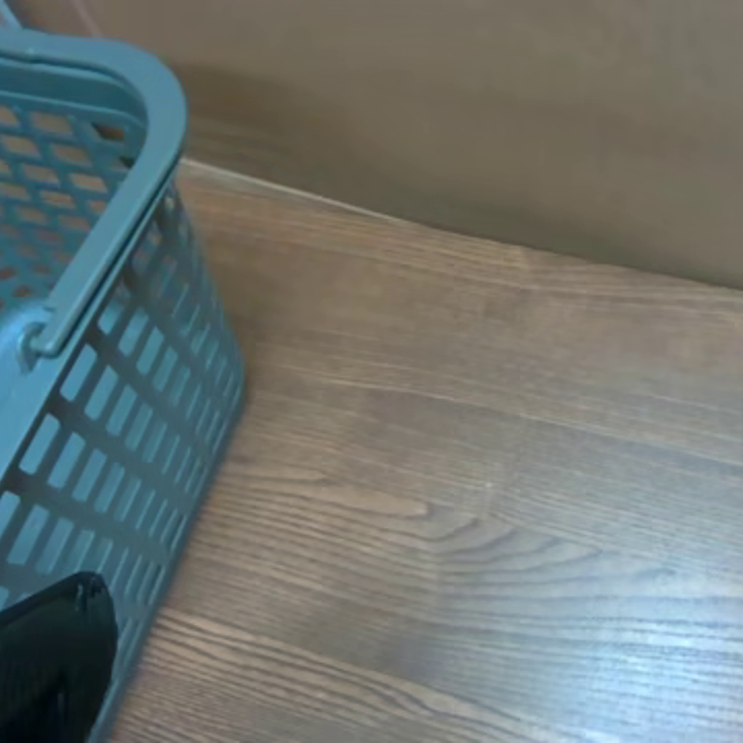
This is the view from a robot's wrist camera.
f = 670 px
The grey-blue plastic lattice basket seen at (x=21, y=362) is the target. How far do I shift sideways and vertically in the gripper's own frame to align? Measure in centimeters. left: 18.0 centimeters and down: 4.5 centimeters
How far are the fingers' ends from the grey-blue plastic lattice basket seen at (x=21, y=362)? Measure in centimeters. 25.7 centimeters
